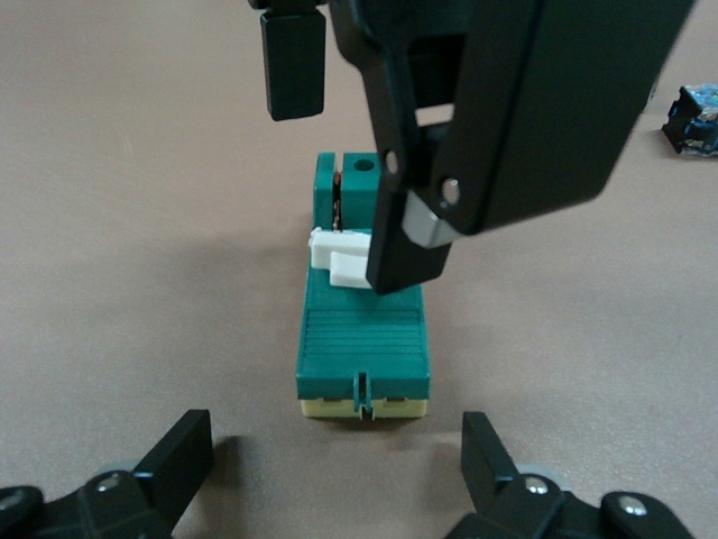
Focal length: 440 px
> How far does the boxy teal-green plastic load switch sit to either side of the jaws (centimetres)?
Right 1.1 cm
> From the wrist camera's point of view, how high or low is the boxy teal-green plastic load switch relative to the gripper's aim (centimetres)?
Up 3.7 cm
